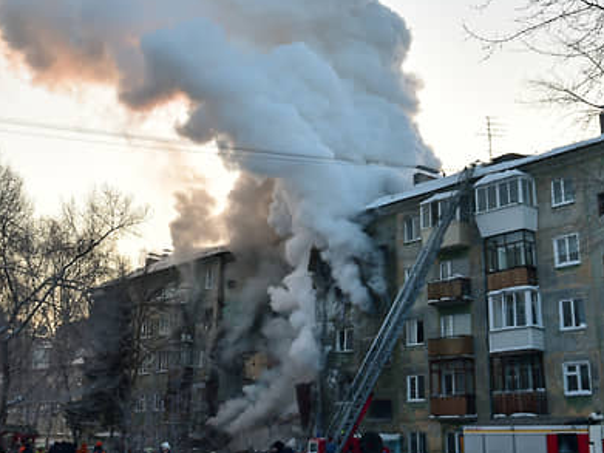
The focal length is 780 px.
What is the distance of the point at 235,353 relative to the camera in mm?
49255

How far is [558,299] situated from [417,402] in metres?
8.79

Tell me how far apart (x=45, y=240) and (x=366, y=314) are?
16.6 meters

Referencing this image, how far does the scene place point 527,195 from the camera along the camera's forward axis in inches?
1374

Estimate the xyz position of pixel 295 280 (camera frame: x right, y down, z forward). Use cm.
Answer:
(-36, 284, 4226)

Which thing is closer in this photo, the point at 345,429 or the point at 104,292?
the point at 345,429

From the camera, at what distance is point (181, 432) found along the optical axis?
4854 cm

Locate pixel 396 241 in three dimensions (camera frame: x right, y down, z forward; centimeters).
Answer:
(488, 76, 4129)

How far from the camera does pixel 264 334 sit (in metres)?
47.1

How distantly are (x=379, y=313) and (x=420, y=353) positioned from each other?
3.60m

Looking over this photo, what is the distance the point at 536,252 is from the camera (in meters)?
34.4

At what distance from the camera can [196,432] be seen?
158 feet

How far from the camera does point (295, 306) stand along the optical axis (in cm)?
4277

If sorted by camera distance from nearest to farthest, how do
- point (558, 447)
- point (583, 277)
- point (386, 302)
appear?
point (558, 447) < point (583, 277) < point (386, 302)

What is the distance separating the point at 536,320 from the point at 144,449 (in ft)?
60.6

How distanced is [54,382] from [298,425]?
12.7m

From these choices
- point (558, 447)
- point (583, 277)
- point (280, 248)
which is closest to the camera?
point (558, 447)

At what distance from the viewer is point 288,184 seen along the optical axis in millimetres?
42730

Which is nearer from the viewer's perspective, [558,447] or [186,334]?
[558,447]

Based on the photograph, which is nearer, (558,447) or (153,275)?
(558,447)

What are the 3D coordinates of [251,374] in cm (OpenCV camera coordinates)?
(-305, 868, 4703)

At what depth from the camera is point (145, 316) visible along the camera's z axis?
49047 mm

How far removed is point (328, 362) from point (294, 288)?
420 cm
